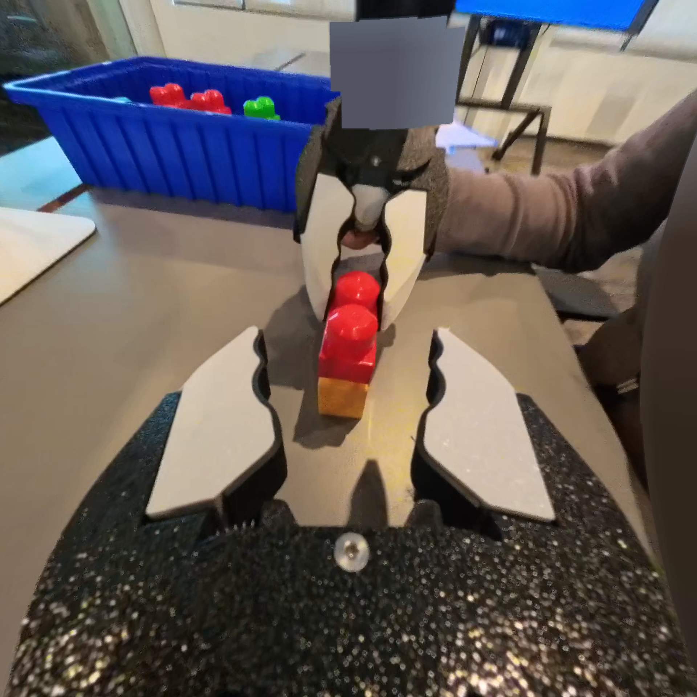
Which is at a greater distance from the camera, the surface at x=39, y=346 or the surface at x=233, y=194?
surface at x=233, y=194

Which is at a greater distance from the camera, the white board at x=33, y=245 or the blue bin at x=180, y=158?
blue bin

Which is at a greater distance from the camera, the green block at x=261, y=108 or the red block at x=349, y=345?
green block

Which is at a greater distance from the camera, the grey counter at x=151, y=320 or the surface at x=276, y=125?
surface at x=276, y=125

